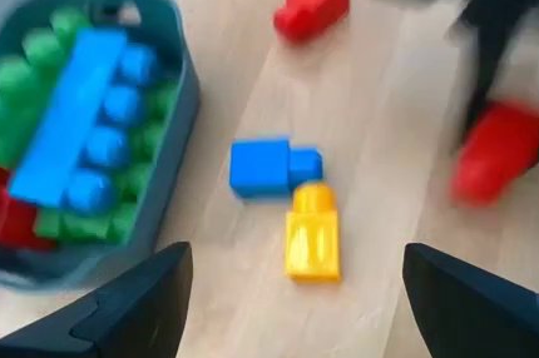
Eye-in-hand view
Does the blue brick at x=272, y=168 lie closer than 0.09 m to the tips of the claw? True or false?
False
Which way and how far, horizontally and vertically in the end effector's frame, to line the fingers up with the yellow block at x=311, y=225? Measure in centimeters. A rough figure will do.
Right: 2 cm and down: 4 cm
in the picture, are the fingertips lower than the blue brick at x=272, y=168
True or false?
True
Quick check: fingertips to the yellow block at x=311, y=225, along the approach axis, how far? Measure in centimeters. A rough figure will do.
12 cm
